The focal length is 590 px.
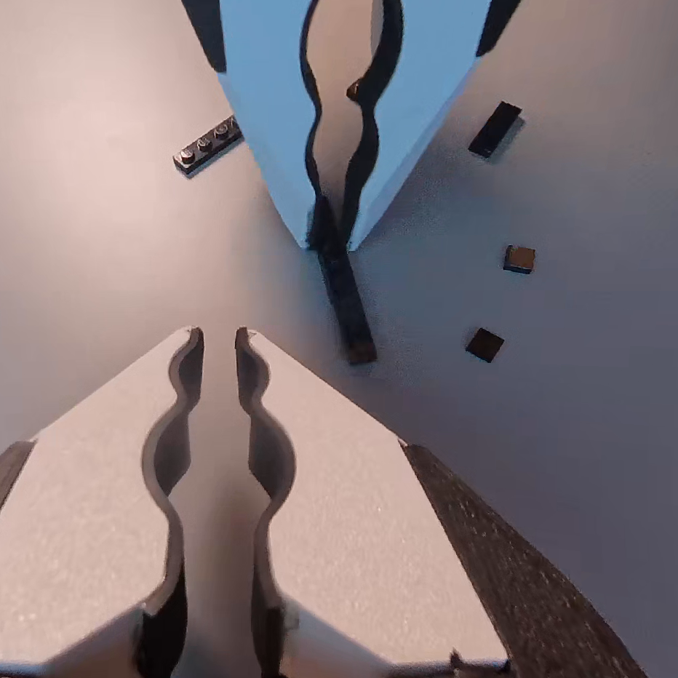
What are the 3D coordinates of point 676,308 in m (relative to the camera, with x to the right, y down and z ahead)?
(0.097, -0.007, 0.204)

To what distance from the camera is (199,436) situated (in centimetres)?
16.6

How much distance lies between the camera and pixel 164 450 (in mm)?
94

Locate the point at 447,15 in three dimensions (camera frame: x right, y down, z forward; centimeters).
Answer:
(2.1, -7.3, 15.0)

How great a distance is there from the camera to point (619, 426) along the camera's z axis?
0.183 metres

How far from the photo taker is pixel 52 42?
0.776 ft

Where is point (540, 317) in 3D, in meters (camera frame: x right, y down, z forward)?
(0.057, -0.005, 0.198)

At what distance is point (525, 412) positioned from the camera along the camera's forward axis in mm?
182

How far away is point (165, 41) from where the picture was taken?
0.795 ft

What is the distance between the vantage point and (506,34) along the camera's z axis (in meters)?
0.258

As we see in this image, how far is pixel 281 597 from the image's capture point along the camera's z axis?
0.069 meters

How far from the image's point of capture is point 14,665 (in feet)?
0.179
